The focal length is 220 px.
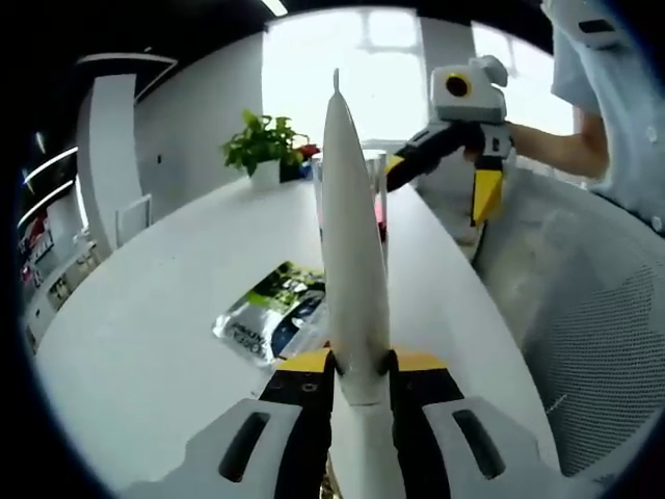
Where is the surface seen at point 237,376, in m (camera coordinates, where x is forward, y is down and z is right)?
(0.162, 0.114, -0.110)

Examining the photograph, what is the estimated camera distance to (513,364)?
0.15 metres

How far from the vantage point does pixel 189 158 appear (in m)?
1.82

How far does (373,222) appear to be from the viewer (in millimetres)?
79

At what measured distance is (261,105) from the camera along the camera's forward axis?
5.580ft

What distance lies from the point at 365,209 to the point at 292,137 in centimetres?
96.2

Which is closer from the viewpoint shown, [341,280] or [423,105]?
[341,280]

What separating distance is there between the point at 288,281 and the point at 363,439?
21.7cm

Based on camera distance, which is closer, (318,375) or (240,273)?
(318,375)

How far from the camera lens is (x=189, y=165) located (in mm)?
1861

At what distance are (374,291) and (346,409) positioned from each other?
12.1 centimetres

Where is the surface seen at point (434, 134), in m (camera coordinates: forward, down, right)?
(0.195, -0.127, 0.085)

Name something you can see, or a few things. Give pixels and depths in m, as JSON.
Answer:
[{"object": "white tube", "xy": [353, 239], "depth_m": 0.078}]

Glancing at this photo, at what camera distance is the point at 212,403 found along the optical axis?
5.20 inches

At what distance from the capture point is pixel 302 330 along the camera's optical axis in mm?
212

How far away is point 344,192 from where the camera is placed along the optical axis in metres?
0.07

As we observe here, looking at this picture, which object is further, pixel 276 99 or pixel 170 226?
pixel 276 99

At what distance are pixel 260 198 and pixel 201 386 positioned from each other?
0.74 meters
